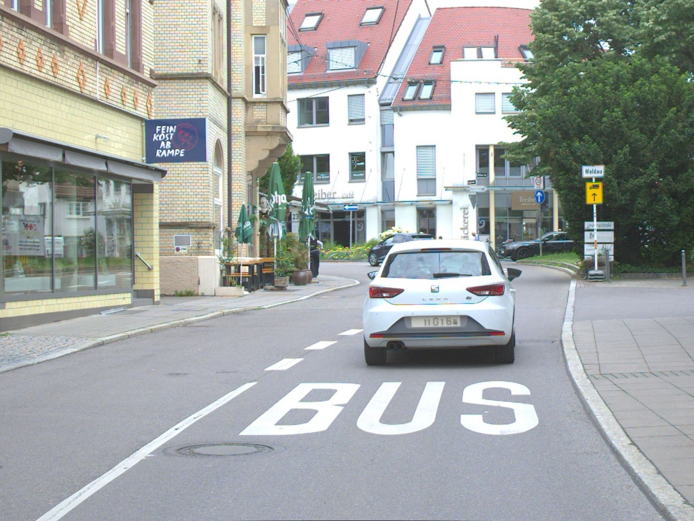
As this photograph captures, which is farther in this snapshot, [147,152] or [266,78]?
[266,78]

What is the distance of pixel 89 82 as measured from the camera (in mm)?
26516

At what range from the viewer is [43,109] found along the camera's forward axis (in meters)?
23.8

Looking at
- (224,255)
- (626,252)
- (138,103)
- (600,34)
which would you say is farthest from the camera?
(600,34)

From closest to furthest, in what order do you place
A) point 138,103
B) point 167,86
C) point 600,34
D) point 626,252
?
point 138,103, point 167,86, point 626,252, point 600,34

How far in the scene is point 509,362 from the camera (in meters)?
16.3

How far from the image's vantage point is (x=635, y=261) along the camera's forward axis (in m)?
43.4

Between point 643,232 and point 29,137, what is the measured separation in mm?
24733

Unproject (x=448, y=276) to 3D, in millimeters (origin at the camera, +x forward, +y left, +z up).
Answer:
(16145, -1107, -169)

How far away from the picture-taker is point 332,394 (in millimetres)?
14465

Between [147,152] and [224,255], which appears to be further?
[224,255]

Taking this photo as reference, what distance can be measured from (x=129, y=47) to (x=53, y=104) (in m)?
5.10

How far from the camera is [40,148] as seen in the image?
23078mm

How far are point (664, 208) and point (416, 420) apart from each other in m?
30.3

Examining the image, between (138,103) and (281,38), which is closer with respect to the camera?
(138,103)

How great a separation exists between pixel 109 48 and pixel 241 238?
10.8 metres

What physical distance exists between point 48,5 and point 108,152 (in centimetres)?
375

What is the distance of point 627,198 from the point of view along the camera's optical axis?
4062cm

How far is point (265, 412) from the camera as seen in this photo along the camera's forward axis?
13.1m

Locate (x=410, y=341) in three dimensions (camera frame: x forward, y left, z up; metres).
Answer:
(16.15, -0.70, -0.87)

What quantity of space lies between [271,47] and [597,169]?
10.4 meters

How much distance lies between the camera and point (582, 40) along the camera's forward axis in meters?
56.9

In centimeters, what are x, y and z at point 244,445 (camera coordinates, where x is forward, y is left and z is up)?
(1104, 76, -136)
